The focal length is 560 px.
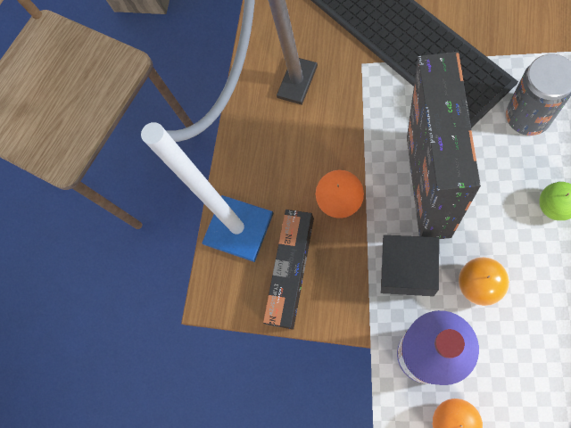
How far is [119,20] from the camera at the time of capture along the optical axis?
2173mm

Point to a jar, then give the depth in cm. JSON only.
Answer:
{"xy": [542, 94], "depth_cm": 82.8}

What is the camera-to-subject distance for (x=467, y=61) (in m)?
0.996

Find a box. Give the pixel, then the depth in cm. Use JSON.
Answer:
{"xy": [289, 269], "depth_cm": 91.8}

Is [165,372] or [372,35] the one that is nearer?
[372,35]

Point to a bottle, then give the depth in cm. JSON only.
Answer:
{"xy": [438, 349], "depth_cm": 58.7}

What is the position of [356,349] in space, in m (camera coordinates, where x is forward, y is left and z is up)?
(1.693, -0.218, -0.414)

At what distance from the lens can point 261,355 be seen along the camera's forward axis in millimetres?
1731

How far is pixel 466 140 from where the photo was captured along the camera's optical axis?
0.692 m

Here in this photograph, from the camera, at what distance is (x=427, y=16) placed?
1035mm

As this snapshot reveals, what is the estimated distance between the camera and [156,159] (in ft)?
6.497

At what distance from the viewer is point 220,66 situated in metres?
2.049

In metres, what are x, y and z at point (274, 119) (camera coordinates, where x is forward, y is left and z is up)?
(1.040, 0.021, 0.176)

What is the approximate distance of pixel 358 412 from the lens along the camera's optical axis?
164.1cm

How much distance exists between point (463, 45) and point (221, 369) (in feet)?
3.938

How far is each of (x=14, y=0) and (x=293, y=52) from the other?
1821mm

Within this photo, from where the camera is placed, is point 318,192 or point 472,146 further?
point 318,192

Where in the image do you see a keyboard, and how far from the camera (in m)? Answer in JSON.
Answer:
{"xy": [416, 37], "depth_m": 1.026}

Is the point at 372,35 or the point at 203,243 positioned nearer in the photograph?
the point at 203,243

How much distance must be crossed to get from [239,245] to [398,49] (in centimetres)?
46.6

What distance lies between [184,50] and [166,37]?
9.7 cm
